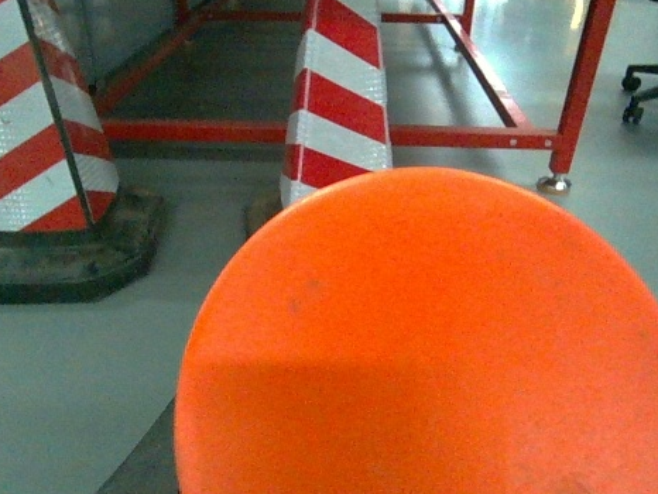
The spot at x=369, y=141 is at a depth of 1007 mm.
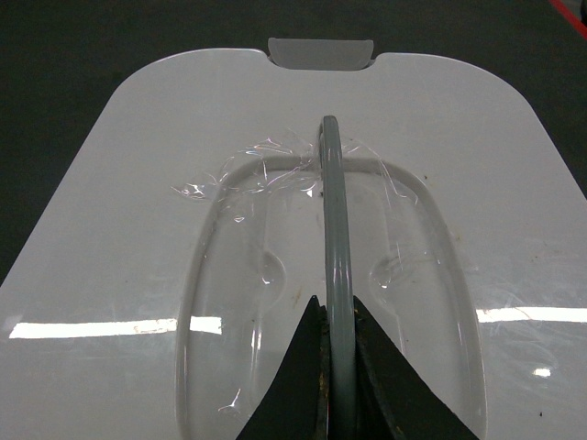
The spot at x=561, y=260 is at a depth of 140 mm.
